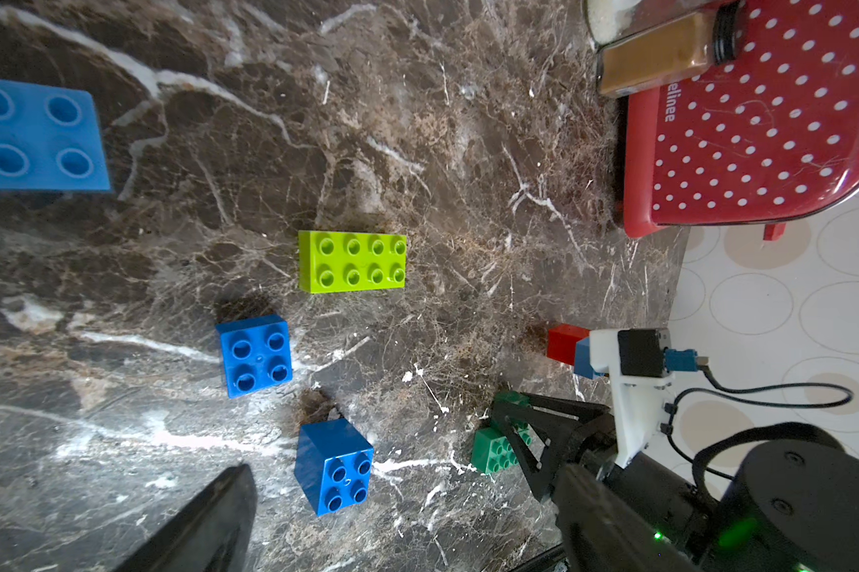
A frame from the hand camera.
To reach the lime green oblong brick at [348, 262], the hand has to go left.
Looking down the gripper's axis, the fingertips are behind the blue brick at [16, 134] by 5.8 centimetres.
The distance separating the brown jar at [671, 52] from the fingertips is 41.1 centimetres.
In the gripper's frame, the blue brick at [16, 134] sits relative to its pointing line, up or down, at 8.3 centimetres up.
